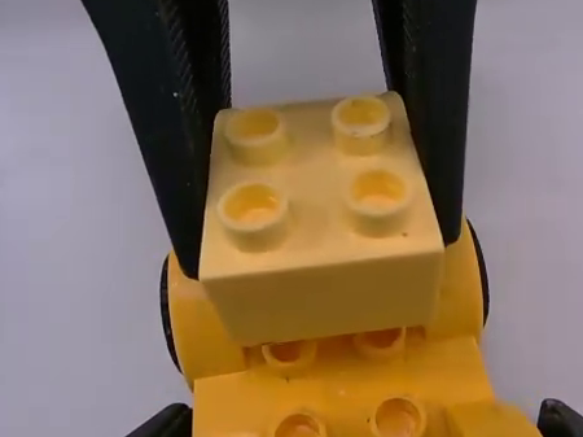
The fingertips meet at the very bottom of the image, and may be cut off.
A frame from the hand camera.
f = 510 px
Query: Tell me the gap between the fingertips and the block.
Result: 46 mm.
